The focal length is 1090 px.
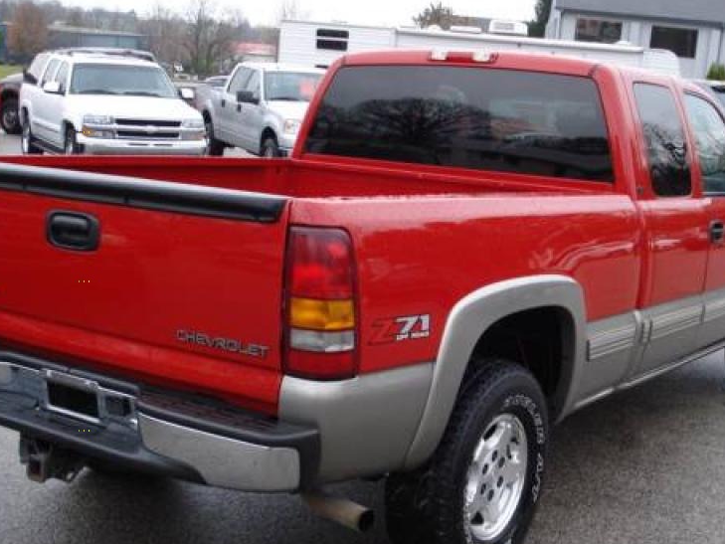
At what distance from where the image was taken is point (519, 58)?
4.98 meters

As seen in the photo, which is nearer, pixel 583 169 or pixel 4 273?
pixel 4 273

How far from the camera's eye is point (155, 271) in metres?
3.32

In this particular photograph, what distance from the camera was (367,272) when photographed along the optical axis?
10.3 ft

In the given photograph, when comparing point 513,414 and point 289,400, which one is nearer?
point 289,400

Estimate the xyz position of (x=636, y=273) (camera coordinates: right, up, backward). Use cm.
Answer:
(118, -1, -468)

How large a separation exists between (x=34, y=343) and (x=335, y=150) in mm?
2221

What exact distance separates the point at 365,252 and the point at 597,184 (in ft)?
6.22

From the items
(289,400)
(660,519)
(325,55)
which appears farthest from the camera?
(325,55)

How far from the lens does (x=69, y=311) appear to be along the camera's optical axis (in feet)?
11.7

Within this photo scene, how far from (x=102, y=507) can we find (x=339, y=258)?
2.00 meters

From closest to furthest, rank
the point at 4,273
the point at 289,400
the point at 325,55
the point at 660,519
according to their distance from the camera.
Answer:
1. the point at 289,400
2. the point at 4,273
3. the point at 660,519
4. the point at 325,55

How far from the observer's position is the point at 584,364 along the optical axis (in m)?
4.37

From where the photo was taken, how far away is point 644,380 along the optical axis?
516cm

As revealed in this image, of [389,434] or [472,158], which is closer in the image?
[389,434]

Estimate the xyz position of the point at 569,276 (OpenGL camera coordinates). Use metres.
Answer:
(0.79, -0.02, -4.13)

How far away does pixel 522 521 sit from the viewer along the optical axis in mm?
4043

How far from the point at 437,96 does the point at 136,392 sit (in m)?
2.42

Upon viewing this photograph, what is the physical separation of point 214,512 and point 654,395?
3298mm

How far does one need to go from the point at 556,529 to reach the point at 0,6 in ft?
245

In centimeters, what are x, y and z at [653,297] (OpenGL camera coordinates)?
(131, -12, -487)

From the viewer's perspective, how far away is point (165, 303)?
3319 millimetres

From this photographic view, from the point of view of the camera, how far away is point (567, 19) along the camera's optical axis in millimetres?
51971
